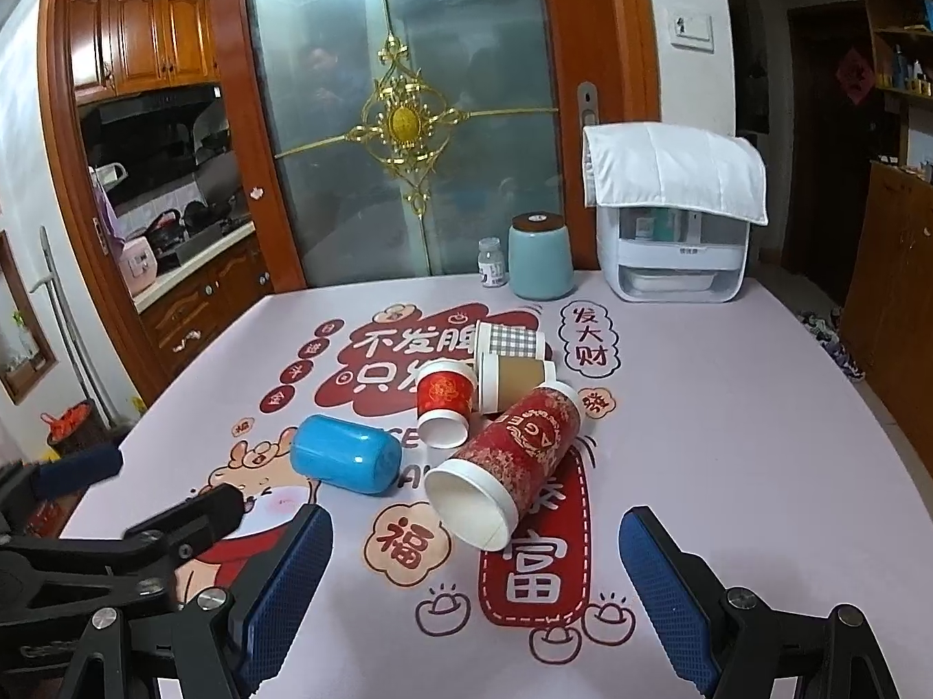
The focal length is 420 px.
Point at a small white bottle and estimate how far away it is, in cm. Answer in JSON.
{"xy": [492, 264], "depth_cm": 76.1}
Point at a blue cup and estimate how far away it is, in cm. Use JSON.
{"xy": [347, 454], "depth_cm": 39.9}
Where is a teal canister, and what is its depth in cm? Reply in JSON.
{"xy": [540, 259], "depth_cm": 67.2}
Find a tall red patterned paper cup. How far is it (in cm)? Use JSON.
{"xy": [512, 458], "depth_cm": 33.9}
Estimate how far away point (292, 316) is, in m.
0.810
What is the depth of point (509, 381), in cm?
46.0
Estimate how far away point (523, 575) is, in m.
0.336
